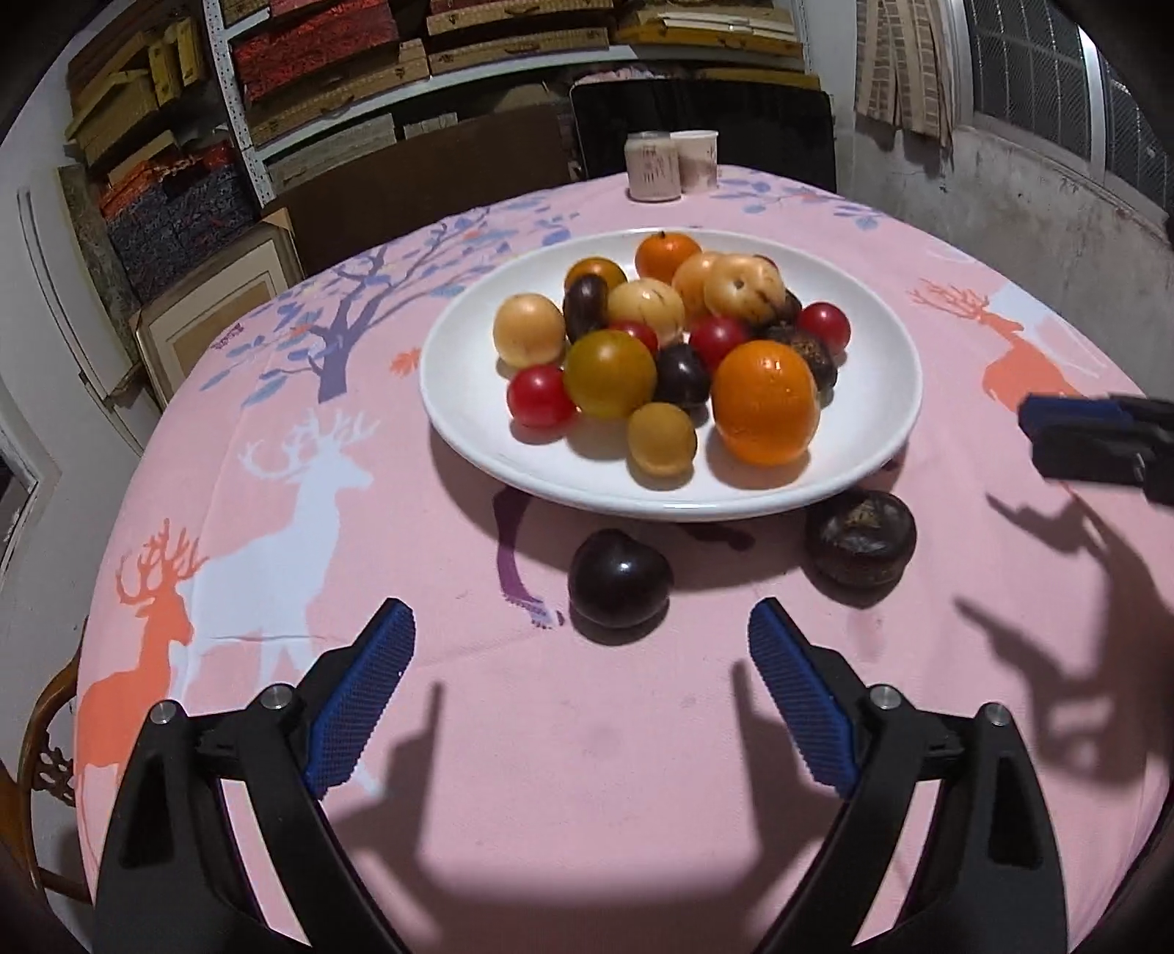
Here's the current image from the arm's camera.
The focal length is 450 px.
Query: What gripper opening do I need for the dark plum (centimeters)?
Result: Approximately 3.3 cm.
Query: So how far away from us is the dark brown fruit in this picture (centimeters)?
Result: Roughly 12.8 cm from the viewpoint.
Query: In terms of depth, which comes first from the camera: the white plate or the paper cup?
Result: The white plate, it seems.
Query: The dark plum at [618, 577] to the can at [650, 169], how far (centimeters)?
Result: Around 51.5 cm.
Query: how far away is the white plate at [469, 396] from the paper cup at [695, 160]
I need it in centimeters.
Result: ~48.2 cm
